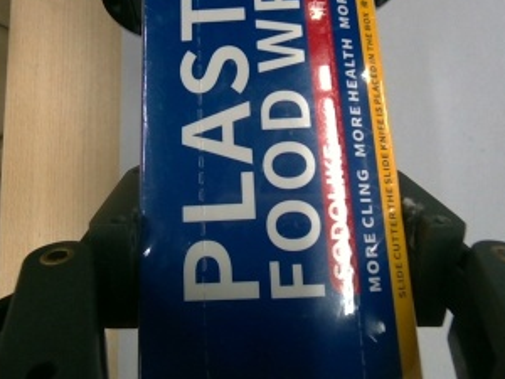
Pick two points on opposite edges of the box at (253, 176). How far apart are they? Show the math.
Actual span ~ 5.4 cm
Edges: (142, 176), (396, 176)
Span in the image = 396 - 142 = 254 px
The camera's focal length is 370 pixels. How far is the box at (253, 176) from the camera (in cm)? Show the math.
Distance from the camera = focal length * actual span / span in the image = 370 * 5.4 / 254 = 7.9 cm
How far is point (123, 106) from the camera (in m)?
0.191
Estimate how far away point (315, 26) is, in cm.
8.3
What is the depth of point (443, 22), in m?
0.192
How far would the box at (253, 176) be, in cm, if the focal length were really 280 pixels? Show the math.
Distance from the camera = focal length * actual span / span in the image = 280 * 5.4 / 254 = 6.0 cm
